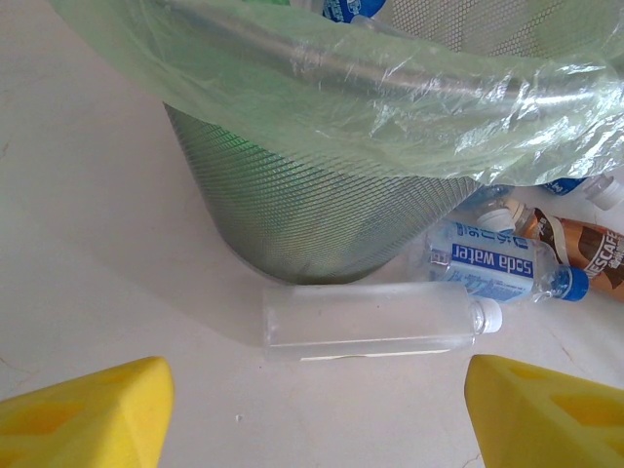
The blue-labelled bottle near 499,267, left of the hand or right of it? right
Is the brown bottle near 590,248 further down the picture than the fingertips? no
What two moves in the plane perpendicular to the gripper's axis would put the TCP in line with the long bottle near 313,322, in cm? 0.2 centimeters left / 12.7 centimeters down
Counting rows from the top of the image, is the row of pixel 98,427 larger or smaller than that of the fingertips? larger
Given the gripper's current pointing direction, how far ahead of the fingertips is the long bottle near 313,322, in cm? ~18.0 centimeters
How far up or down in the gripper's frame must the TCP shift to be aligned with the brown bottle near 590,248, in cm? 9.5 centimeters down
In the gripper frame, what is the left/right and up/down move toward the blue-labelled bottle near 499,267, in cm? 15.9 centimeters right / 9.7 centimeters down
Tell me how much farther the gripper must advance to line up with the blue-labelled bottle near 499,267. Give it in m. ~0.216 meters
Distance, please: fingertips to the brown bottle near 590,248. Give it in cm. ~37.1 centimeters
